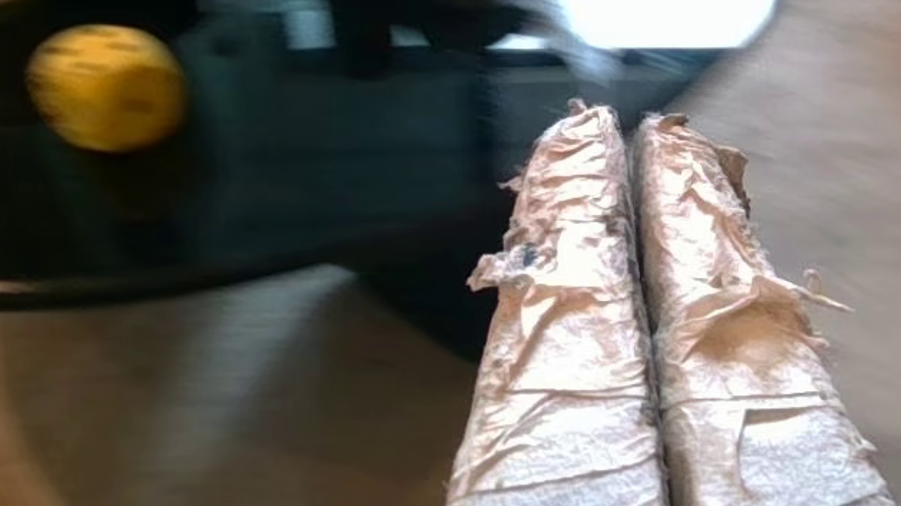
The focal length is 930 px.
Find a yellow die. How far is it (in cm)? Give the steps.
Pixel: (106, 83)
Edges: (106, 26), (106, 151)
Apparent span = 151 − 26 = 125 px
Real span ≈ 6.6 cm
Distance = focal length × real span ÷ apparent span = 930 × 6.6 ÷ 125 = 49.1 cm
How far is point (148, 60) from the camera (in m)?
0.487
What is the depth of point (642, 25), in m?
0.603
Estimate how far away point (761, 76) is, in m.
1.298
